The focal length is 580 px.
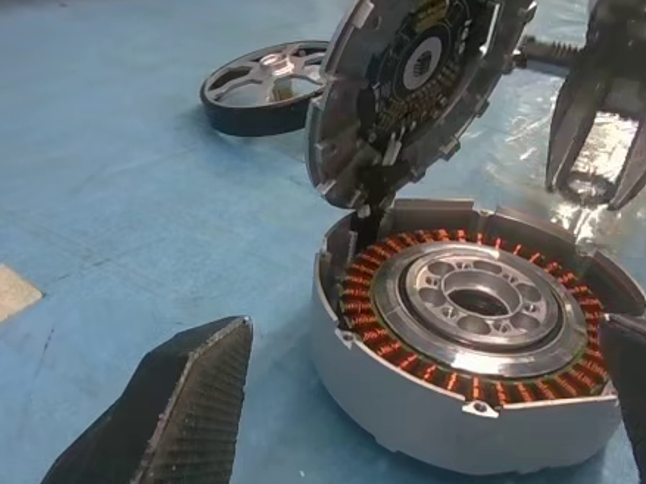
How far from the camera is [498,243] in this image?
0.190 m

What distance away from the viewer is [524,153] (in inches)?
12.33

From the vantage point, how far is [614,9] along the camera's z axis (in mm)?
220

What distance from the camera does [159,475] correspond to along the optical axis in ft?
0.210

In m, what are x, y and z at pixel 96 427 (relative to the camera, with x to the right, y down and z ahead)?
(-0.027, 0.022, 0.069)

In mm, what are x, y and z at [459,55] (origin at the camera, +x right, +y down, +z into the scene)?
(40, -54, 169)

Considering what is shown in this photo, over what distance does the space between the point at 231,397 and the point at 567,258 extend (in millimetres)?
131

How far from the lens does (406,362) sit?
0.137 m

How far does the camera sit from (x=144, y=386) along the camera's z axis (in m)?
0.074

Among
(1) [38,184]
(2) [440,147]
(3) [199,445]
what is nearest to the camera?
(3) [199,445]

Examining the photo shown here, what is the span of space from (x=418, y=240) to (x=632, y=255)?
0.112 metres

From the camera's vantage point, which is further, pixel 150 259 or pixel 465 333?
pixel 150 259

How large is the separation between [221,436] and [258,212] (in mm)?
160

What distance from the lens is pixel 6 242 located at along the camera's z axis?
210 millimetres

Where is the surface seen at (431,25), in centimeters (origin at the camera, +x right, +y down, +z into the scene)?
(2.8, -5.5, 14.9)

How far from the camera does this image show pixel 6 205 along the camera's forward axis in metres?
0.231

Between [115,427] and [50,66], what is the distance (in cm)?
34.6

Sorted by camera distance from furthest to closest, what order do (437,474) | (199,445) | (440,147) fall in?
(440,147) → (437,474) → (199,445)

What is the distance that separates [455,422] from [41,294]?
0.447 ft

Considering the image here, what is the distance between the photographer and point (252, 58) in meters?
0.336

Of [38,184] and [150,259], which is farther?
[38,184]
